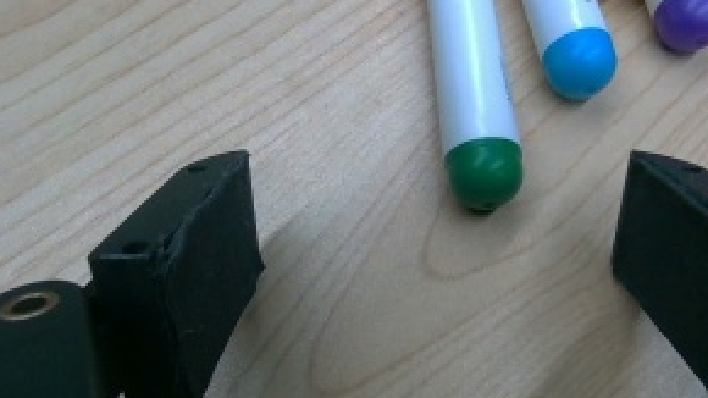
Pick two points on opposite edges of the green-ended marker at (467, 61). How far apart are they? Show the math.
Actual span ≈ 1.3 cm
Edge pixels: (436, 65), (502, 58)
Apparent span = √((502 − 436)² + (65 − 58)²) = 66 px
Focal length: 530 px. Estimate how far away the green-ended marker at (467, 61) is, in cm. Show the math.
Distance = focal length × actual span ÷ apparent span = 530 × 1.3 ÷ 66 = 10.4 cm
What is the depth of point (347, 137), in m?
0.115
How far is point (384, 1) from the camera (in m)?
0.131
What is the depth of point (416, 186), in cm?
11.0
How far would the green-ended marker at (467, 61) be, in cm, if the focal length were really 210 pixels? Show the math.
Distance = focal length × actual span ÷ apparent span = 210 × 1.3 ÷ 66 = 4.1 cm
